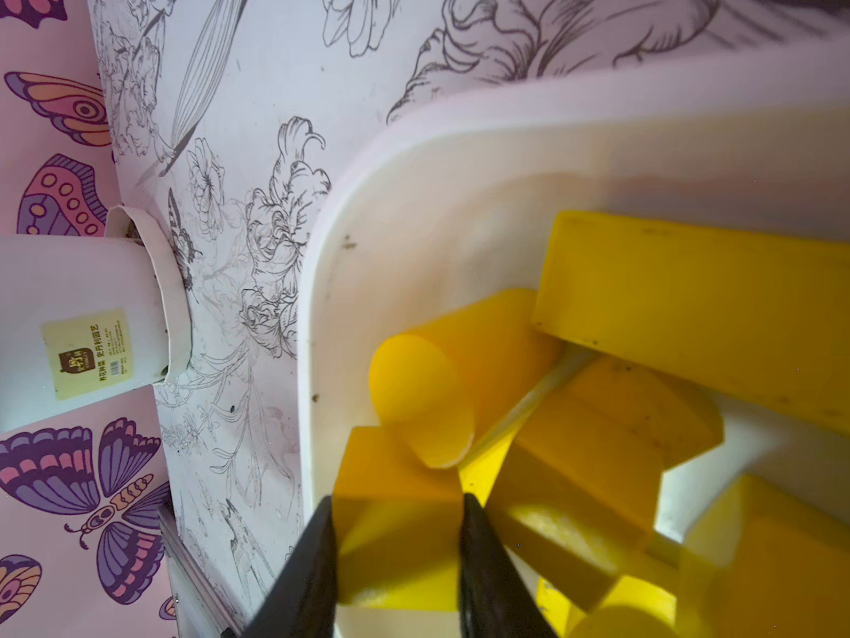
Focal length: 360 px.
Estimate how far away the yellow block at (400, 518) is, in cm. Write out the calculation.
True size ≈ 3.0 cm
Endpoints: (332, 515), (461, 521)
Size in pixels = √((461 - 332)² + (521 - 515)²) = 129 px
Depth = focal length · true size / size in pixels = 360 · 3.0 / 129 = 8.4 cm
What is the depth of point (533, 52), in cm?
10.7
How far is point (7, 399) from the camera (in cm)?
24.6
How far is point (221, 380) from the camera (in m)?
0.31
